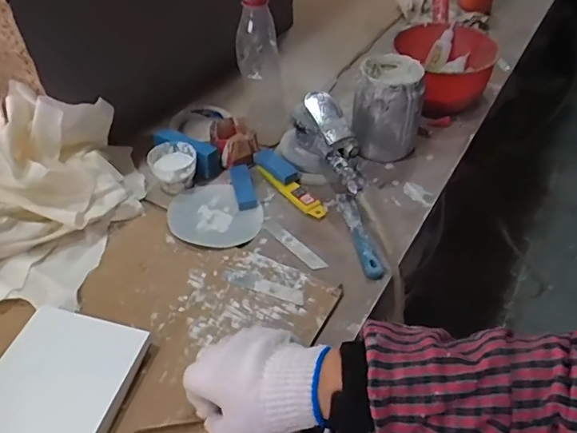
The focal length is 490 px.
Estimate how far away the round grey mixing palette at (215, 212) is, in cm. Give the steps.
Endpoints: (167, 216), (263, 216)
Actual span: about 12.1 cm
Span in pixels = 263 - 167 = 96 px
Depth = focal length * actual span / span in pixels = 490 * 12.1 / 96 = 61.8 cm
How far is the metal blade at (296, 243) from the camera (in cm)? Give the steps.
Endpoints: (263, 220), (322, 268)
Actual span: about 9.1 cm
Span in pixels = sqrt((322 - 263)^2 + (268 - 220)^2) = 76 px
Depth = focal length * actual span / span in pixels = 490 * 9.1 / 76 = 58.7 cm
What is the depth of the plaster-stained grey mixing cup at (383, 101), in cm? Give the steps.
Endpoints: (395, 53), (378, 162)
Actual span: about 15.4 cm
Span in pixels = sqrt((395 - 378)^2 + (162 - 53)^2) = 110 px
Depth = focal length * actual span / span in pixels = 490 * 15.4 / 110 = 68.6 cm
